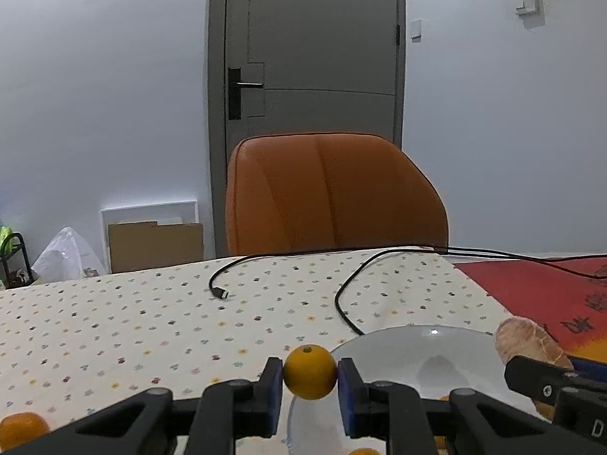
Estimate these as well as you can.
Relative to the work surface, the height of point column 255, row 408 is 13.2 cm.
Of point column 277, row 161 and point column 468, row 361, point column 277, row 161 is higher.
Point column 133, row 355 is 0.0 cm above the work surface.
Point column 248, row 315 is 0.0 cm above the work surface.
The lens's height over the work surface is 21.1 cm.
